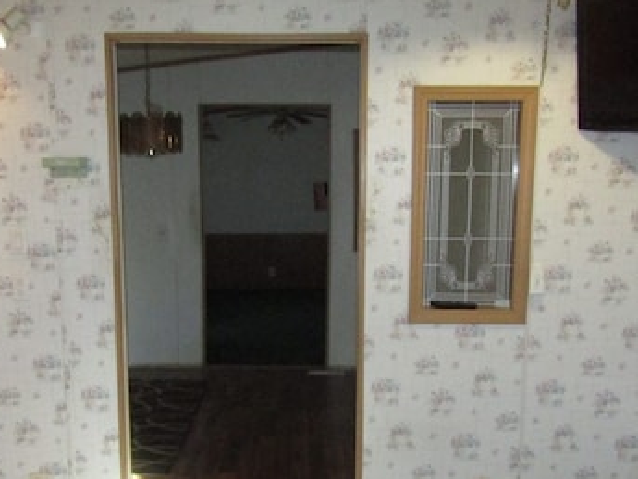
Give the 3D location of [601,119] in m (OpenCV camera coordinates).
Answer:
(1.08, -0.45, 3.31)

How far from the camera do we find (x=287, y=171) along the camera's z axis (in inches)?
469

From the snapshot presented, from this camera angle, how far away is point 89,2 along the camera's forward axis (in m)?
3.41

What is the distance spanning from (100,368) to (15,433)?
1.60ft

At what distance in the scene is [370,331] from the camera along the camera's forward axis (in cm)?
351

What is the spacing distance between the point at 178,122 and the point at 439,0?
3.03 meters

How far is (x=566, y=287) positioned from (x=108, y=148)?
1987 mm

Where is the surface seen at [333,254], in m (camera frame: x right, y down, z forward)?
(0.11, 0.12, 6.45)

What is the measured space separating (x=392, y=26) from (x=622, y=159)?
1.07m

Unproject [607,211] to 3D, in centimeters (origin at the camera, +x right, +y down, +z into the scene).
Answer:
(117, -11, 349)

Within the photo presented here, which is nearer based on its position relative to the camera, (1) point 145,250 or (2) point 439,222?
(2) point 439,222

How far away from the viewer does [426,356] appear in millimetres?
3525

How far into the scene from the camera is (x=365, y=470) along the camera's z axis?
3.56m

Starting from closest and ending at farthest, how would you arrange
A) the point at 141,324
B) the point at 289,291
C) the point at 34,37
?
1. the point at 34,37
2. the point at 141,324
3. the point at 289,291

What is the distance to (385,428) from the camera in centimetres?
354

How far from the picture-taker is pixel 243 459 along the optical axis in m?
4.57

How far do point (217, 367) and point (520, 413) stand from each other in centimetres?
372

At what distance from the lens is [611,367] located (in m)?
3.53

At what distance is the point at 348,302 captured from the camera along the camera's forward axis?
654 cm

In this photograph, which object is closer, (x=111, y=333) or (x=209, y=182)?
(x=111, y=333)

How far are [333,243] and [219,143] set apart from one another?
5.88 meters

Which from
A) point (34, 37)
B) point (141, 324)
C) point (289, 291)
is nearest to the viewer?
point (34, 37)

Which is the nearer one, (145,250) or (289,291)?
(145,250)
